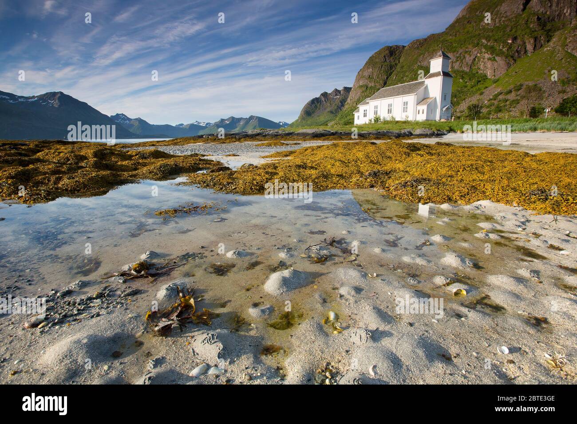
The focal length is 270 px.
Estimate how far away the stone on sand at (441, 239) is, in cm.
435.9
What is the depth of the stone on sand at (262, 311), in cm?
274.6
